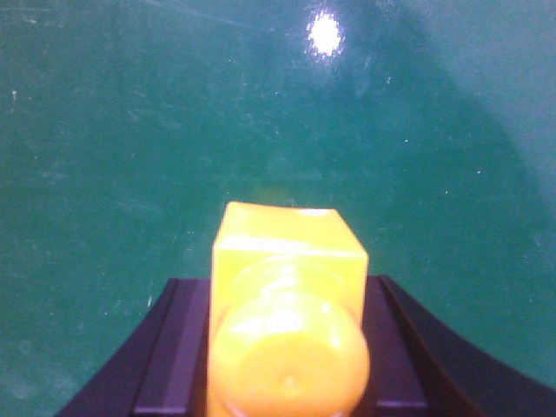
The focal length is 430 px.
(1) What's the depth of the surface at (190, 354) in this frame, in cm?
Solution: 8.7 cm
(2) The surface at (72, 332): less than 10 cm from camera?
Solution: No
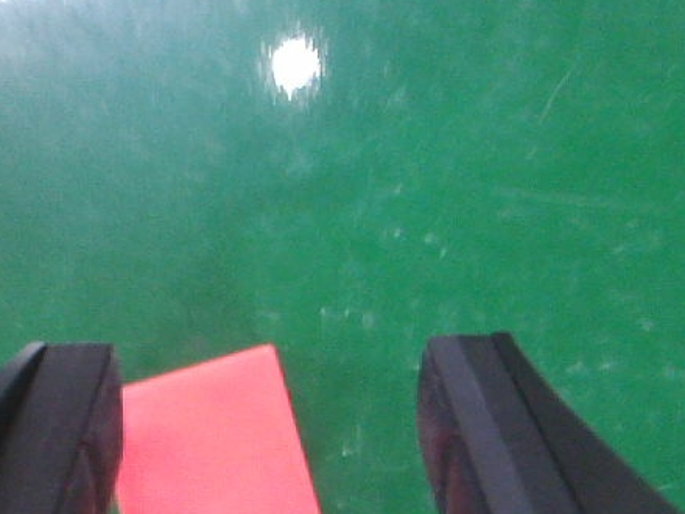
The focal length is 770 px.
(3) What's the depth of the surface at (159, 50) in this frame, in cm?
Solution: 19.4 cm
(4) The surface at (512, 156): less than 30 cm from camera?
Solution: Yes
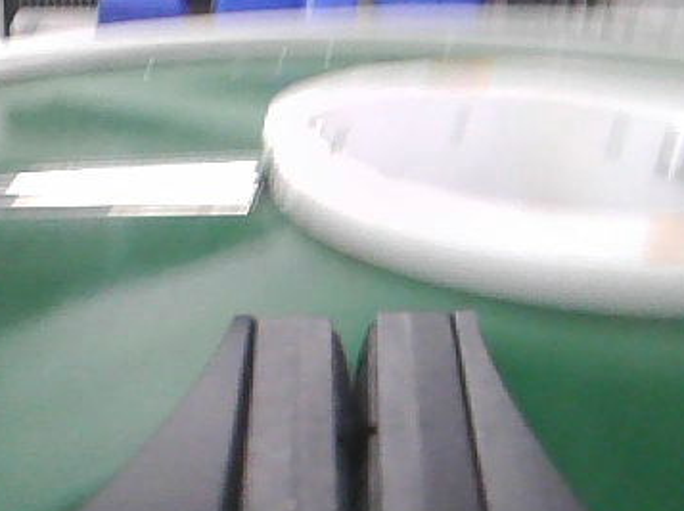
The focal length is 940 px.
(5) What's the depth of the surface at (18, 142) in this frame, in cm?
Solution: 99.9 cm
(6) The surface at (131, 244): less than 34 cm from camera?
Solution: No
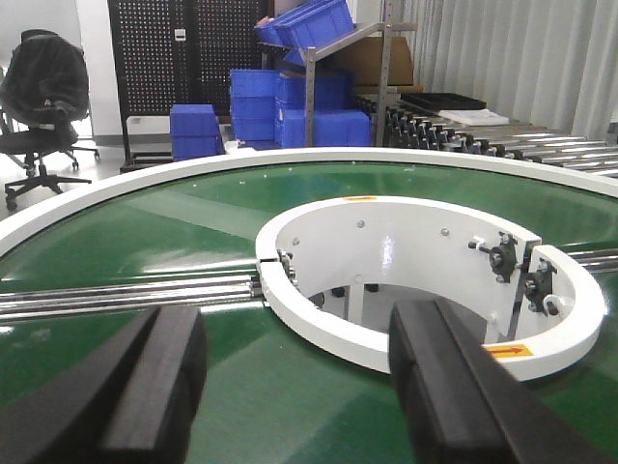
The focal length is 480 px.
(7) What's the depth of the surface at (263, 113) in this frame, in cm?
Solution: 352.7 cm
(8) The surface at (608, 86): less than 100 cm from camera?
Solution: No
